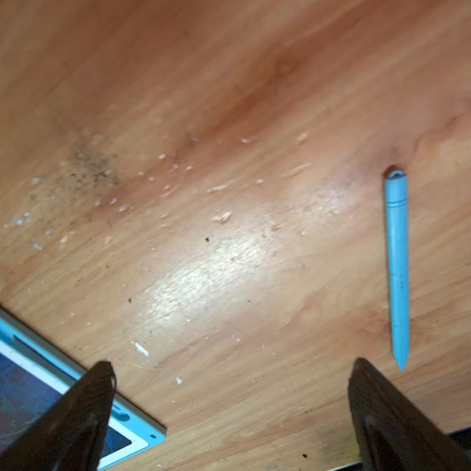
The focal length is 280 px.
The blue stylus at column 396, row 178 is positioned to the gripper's right.
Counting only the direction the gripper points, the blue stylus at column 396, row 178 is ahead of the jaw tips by 5 cm.
